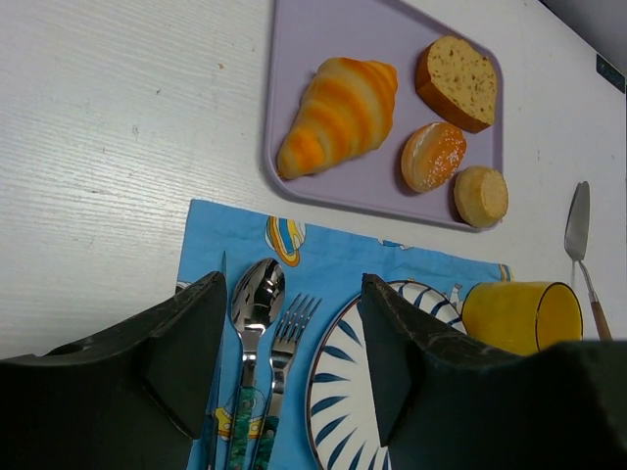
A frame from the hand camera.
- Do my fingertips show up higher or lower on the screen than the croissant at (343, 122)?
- Lower.
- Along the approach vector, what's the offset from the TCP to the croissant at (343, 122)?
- Approximately 0.181 m.
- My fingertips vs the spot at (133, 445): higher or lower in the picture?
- Higher.
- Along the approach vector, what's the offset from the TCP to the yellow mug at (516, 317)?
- Approximately 0.093 m.
